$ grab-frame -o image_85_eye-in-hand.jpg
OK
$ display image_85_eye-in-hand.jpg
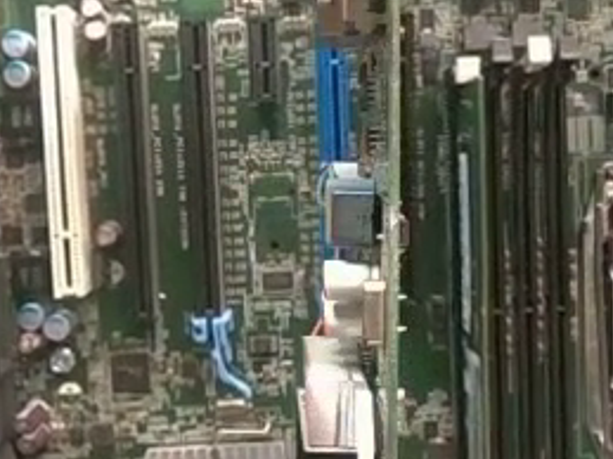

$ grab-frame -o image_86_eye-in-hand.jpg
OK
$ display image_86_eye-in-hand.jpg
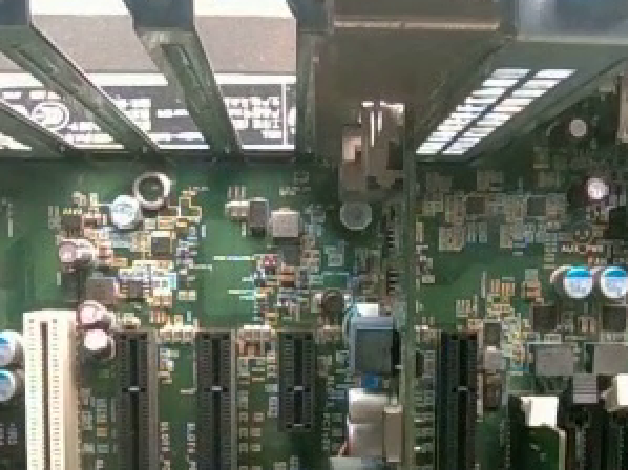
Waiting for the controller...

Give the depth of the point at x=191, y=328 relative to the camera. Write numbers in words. twenty-one centimetres
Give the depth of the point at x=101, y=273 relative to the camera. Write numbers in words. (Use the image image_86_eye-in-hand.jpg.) twenty-one centimetres
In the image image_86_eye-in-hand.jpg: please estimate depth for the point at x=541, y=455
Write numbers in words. twenty centimetres
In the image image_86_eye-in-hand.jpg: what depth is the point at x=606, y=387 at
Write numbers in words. twenty centimetres
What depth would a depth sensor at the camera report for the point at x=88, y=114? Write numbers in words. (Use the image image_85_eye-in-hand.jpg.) twenty-eight centimetres
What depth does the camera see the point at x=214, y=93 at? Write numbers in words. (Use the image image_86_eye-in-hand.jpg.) fifteen centimetres
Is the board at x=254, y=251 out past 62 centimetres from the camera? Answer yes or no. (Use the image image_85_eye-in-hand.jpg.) no
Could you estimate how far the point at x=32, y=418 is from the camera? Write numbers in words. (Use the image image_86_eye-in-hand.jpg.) twenty centimetres
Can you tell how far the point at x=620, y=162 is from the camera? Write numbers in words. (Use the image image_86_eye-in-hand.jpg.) twenty-one centimetres
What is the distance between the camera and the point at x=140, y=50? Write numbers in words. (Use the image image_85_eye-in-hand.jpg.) twenty-eight centimetres
